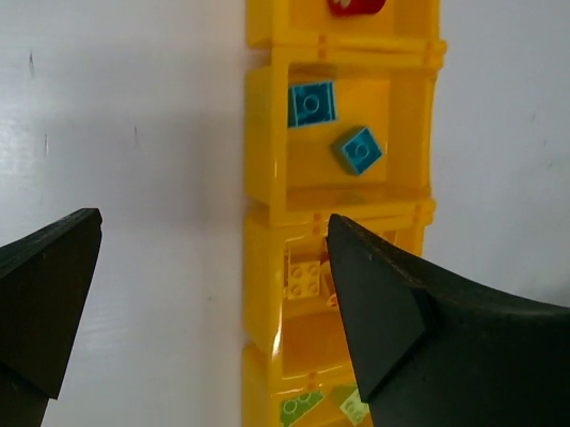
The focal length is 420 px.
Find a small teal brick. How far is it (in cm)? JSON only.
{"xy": [358, 149], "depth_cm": 36.9}
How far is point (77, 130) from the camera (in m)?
0.307
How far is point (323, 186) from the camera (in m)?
0.378
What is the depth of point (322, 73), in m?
0.325
